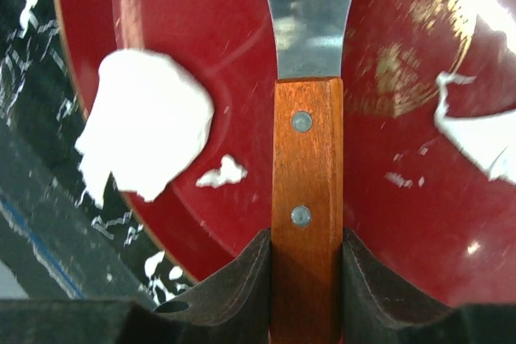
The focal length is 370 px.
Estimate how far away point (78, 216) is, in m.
0.260
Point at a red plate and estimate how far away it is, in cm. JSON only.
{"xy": [485, 240], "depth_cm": 16.0}
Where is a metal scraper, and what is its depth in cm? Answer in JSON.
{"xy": [309, 2], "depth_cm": 12.0}
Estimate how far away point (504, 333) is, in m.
0.032
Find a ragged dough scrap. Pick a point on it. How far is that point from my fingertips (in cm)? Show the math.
Where the fingertips would meet: at (291, 232), depth ≈ 14.9 cm
Ragged dough scrap: at (143, 138), depth ≈ 18.5 cm
Ahead = object depth - fingertip depth = 18.5 - 14.9 = 3.6 cm
Right of the fingertips ≈ -7.6 cm
Down from the fingertips ≈ -4.3 cm
Total distance = √(ahead² + right² + down²) = √(3.6² + (-7.6)² + (-4.3)²) = 9.4 cm
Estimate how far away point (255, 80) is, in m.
0.173
